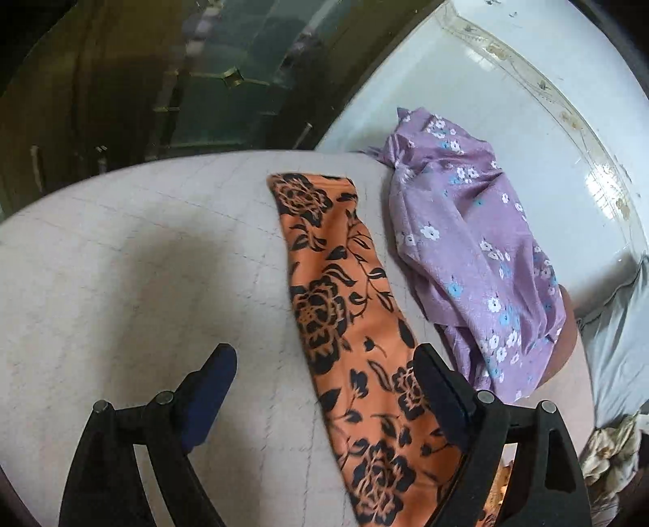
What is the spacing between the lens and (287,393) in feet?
0.49

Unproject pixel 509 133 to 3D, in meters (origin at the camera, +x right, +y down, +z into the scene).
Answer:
(0.541, -0.414, 0.473)

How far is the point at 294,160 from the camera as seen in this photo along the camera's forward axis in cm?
30.0

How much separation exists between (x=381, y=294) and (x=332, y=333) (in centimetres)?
7.9

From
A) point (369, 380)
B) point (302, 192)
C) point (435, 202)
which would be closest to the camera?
point (369, 380)

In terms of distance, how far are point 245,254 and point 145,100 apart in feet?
1.56

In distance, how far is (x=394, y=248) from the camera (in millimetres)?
320

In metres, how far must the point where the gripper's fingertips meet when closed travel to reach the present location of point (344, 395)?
0.07

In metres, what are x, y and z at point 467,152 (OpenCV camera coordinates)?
(0.320, -0.275, 0.430)

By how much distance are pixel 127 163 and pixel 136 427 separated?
24.29 inches

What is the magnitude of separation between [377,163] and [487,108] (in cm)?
46.6

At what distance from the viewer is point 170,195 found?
0.17 m

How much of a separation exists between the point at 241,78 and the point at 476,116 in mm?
655

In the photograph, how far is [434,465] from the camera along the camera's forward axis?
150 mm

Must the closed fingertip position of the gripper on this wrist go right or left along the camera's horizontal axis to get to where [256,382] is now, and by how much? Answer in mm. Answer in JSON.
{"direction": "left", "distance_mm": 40}

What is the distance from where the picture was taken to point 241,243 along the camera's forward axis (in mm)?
188

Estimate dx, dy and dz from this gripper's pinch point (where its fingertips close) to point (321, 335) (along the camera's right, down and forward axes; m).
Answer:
(0.000, 0.008, 0.049)

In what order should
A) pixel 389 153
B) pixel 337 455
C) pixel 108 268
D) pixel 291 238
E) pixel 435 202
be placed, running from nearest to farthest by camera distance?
pixel 108 268 < pixel 337 455 < pixel 291 238 < pixel 435 202 < pixel 389 153

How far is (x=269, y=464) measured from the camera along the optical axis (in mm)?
116

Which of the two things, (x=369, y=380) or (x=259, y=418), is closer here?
(x=259, y=418)

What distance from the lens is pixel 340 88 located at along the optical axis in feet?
2.00

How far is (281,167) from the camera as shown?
0.897 feet

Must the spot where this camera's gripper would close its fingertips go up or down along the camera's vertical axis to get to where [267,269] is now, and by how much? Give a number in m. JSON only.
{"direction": "up", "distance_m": 0.041}

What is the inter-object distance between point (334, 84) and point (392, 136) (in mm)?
349

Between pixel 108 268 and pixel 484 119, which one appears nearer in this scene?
pixel 108 268

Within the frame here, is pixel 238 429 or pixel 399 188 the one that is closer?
pixel 238 429

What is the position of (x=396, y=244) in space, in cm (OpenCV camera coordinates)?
(10.0, -4.4, 32.1)
